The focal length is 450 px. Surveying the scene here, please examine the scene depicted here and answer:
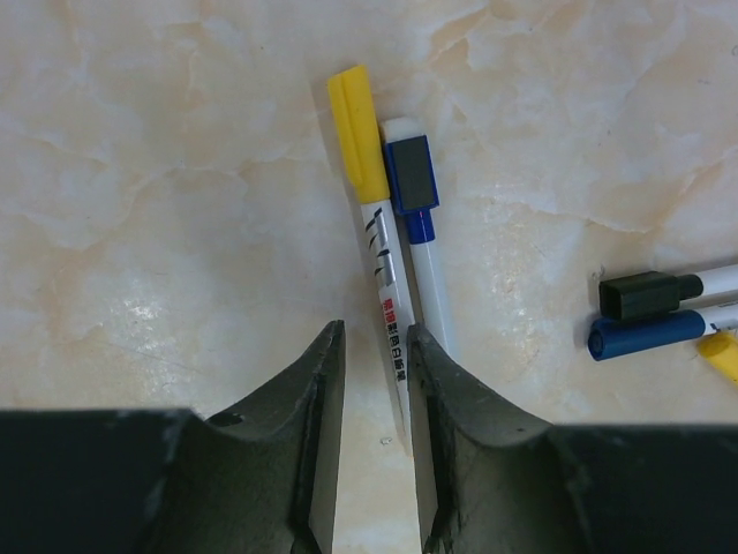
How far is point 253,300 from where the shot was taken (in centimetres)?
15.4

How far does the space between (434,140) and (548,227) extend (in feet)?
0.169

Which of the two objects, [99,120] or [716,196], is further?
[716,196]

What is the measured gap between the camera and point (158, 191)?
14.4 cm

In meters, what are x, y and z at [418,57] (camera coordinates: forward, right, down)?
(0.144, 0.014, -0.071)

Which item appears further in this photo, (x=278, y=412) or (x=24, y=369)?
(x=24, y=369)

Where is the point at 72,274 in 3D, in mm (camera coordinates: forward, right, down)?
(146, -99, -1)

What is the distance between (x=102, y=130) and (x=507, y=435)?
5.90 inches

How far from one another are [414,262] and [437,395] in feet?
0.228

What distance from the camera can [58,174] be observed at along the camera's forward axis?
140mm

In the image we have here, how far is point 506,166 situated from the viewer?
154 mm

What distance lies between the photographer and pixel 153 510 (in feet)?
0.102

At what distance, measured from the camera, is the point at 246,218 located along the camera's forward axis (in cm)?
14.8

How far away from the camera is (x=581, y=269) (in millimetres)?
165

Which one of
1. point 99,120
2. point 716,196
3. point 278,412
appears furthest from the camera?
point 716,196

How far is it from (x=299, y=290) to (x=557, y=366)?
4.01 inches

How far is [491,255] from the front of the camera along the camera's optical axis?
0.160m
